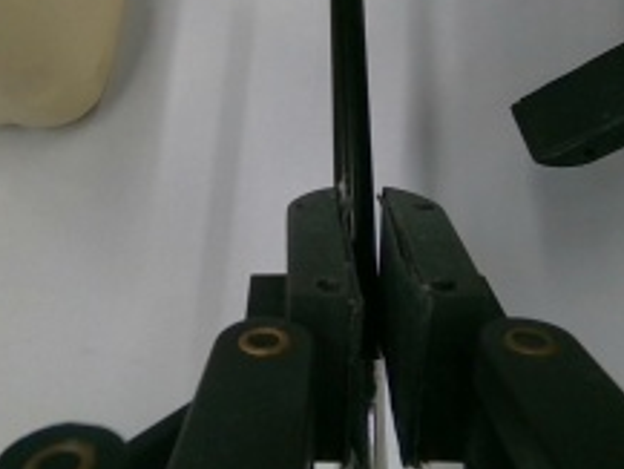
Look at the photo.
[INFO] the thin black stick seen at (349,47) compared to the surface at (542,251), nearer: the thin black stick seen at (349,47)
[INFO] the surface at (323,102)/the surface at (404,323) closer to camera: the surface at (404,323)
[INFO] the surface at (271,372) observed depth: 0.07 m
